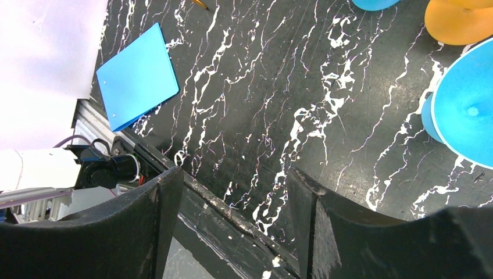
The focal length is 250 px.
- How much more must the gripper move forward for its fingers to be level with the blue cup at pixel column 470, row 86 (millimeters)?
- 81 mm more.
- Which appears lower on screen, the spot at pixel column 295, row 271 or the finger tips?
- The spot at pixel column 295, row 271 is lower in the frame.
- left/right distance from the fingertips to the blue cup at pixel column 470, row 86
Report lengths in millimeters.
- About 192 mm to the right, I think.
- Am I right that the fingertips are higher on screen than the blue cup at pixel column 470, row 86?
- No.
